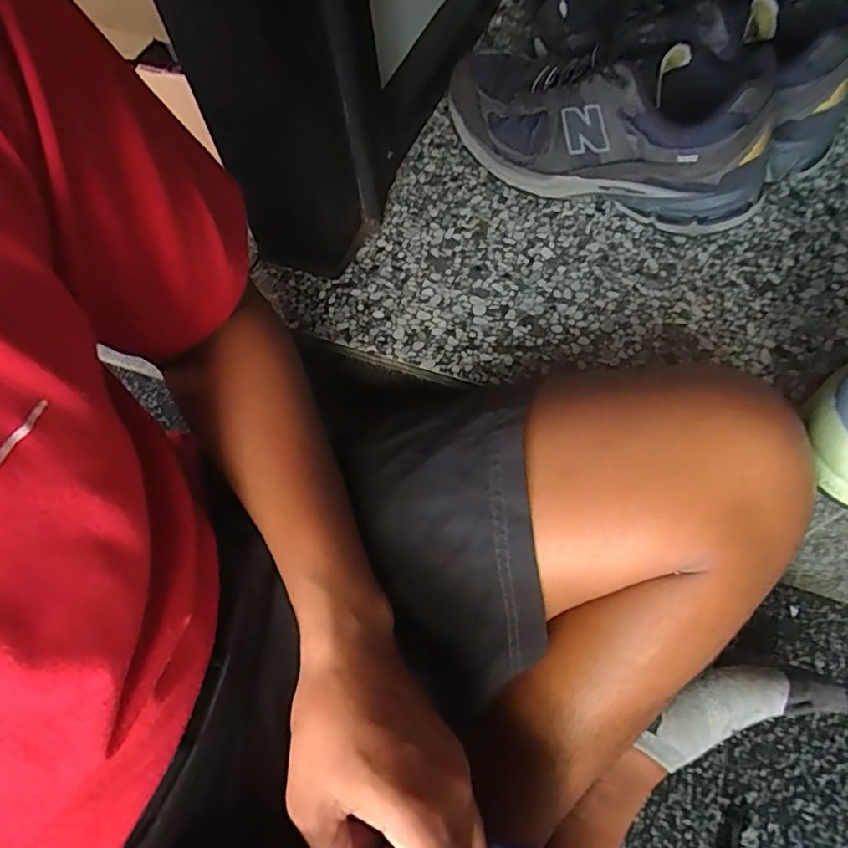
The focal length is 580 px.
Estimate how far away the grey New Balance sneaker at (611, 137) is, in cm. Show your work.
Edge pixels: (452, 122), (771, 137)
Physical size across the line of sight ≈ 27.8 cm
Size in pixels = √((771 − 452)² + (137 − 122)²) = 319 px
Distance from the camera = focal length × physical size / size in pixels = 580 × 27.8 / 319 = 50.5 cm
